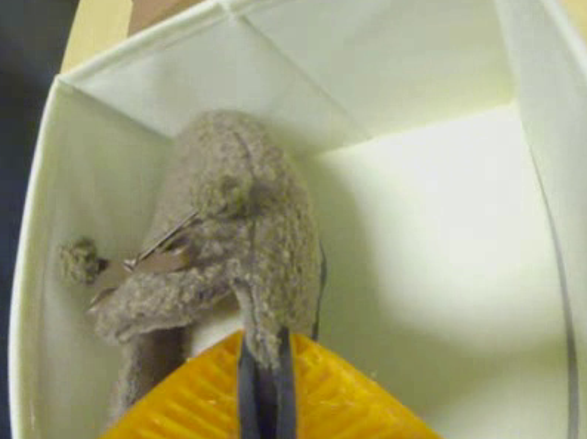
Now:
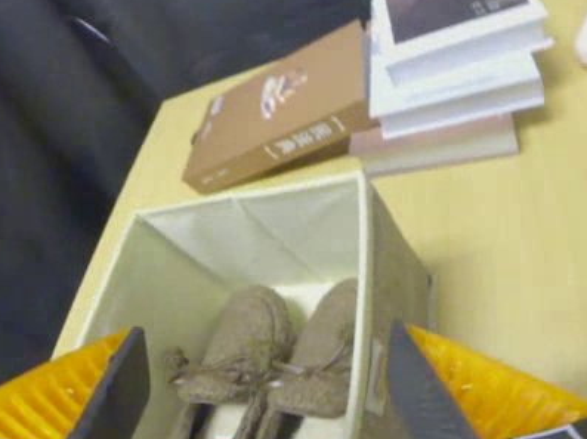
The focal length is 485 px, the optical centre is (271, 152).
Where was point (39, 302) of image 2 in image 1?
out of view
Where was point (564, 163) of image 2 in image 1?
out of view
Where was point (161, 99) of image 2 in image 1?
out of view
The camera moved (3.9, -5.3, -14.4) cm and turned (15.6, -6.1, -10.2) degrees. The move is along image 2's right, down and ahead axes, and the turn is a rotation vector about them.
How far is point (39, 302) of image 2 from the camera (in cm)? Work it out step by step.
Same point in image 1: out of view, so can't triangulate
Depth ≈ 71.7 cm
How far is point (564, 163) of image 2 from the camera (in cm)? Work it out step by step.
Same point in image 1: out of view, so can't triangulate
Depth ≈ 38.2 cm
